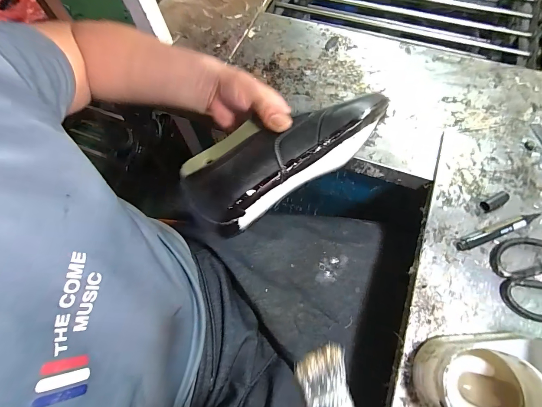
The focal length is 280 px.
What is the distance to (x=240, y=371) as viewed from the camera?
1.352ft

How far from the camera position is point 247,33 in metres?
0.609

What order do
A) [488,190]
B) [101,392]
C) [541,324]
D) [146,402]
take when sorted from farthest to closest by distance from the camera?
[488,190], [541,324], [146,402], [101,392]

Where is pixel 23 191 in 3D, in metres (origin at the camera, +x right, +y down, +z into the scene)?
(-0.194, -0.009, 0.221)

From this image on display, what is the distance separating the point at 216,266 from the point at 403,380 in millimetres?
296

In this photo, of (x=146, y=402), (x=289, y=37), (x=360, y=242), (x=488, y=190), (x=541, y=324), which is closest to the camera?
(x=146, y=402)

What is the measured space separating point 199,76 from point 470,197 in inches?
16.52

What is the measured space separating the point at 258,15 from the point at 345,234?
515 mm

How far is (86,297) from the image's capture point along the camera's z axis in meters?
0.245

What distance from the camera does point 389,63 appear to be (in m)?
0.541

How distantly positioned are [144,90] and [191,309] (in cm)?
28.7

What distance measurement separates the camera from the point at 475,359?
0.309m

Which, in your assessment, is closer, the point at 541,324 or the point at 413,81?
the point at 541,324

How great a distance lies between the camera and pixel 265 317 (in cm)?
43.7

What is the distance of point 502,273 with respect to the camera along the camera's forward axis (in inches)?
14.61

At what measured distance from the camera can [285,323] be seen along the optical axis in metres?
0.428

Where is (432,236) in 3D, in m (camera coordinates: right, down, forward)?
(0.231, 0.048, 0.403)

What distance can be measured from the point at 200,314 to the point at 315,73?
473mm

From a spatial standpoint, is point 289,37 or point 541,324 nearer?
point 541,324

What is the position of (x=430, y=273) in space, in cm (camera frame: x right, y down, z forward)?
(21.8, 9.5, 38.6)

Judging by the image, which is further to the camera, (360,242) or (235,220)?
(360,242)

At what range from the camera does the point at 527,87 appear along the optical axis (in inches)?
20.02

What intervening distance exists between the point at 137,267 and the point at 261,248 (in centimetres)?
22.4
